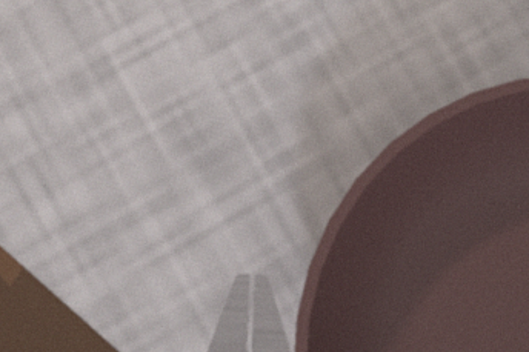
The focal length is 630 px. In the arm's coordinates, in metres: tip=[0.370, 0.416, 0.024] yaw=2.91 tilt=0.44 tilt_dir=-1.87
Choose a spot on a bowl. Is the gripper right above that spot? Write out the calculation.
Bowl: pixel (492, 252)
Where the gripper would land: (245, 220)
Error right in the image: about 0.071 m
Error up in the image: about -0.007 m
Image right, in the arm's axes = (cos(yaw), sin(yaw)) = (cos(2.91), sin(2.91)) = (-0.973, 0.230)
Image up, in the arm's axes = (-sin(yaw), cos(yaw)) = (-0.230, -0.973)
Move = error right * image right + error up * image up = 0.071 * (-0.973, 0.230) + (-0.007) * (-0.230, -0.973) = (-0.067, 0.023) m
Target = tip + move = (0.370, 0.416) + (-0.067, 0.023) = (0.303, 0.439) m
Length of the move = sqrt((-0.067)^2 + 0.023^2) = 0.071 m
Lined up (within 0.02 m)? 0.071 >= 0.02, so no
